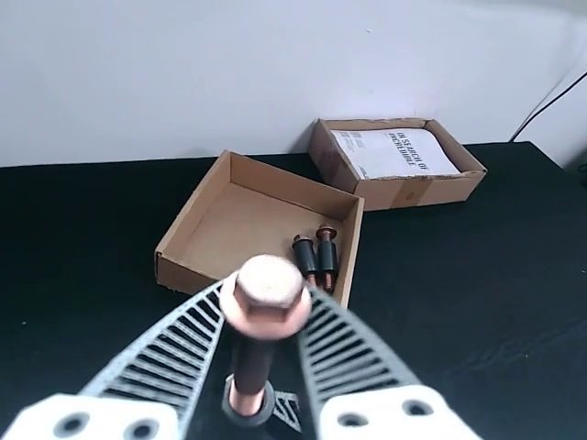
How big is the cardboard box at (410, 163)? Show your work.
True span ≈ 21.3 cm
Edge pixels: (317, 165), (480, 163)
Span in pixels = sqrt((480 - 317)^2 + (165 - 163)^2) = 163 px
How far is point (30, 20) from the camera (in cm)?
32.1
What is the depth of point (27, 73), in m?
0.349
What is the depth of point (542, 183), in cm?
64.2
